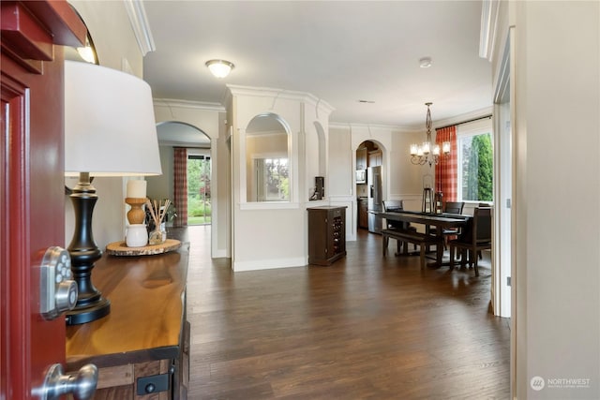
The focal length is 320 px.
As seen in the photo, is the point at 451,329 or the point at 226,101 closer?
the point at 451,329

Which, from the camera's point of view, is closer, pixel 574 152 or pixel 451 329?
pixel 574 152

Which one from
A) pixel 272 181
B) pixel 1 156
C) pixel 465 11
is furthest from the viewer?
pixel 272 181

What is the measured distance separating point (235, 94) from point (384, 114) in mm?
3184

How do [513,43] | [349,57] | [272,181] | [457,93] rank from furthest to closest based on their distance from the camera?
[272,181] → [457,93] → [349,57] → [513,43]

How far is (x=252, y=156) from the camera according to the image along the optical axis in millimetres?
7848

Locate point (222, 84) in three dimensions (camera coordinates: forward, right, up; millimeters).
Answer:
(4535, -1082, 1613)

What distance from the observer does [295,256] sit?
5047 mm

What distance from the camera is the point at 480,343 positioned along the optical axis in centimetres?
250

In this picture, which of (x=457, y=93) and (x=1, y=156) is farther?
(x=457, y=93)

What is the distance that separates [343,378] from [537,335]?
1111 mm

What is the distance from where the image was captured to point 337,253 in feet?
17.7

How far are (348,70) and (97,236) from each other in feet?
11.1

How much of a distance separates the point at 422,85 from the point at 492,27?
2051 mm

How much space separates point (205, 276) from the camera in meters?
4.49

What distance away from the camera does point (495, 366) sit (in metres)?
2.18

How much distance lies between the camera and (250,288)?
389 centimetres

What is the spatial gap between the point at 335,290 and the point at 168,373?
3.18 metres

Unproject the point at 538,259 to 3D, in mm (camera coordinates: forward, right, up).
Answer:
(1468, 1080, -272)

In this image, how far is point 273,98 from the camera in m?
4.87

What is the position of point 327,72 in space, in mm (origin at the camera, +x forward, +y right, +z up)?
(4113, 351, 1617)

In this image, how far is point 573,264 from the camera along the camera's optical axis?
145 centimetres

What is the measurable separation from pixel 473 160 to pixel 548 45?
5781 mm
